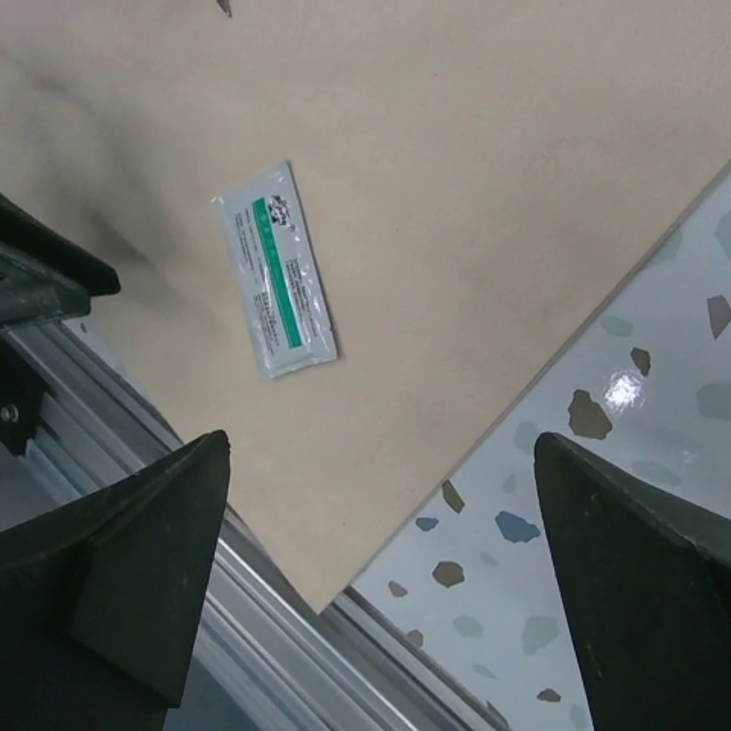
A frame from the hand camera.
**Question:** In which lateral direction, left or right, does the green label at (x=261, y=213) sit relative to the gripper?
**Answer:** Left, judging by the image.

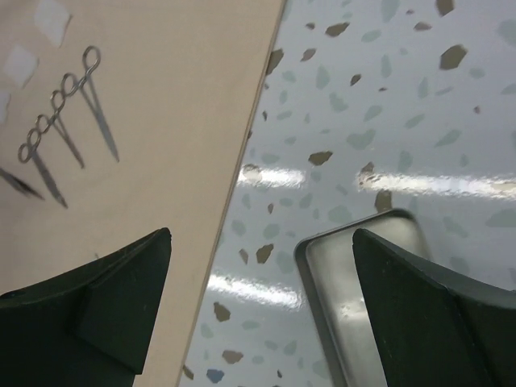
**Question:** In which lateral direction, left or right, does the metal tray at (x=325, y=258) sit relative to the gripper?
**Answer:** Right, judging by the image.

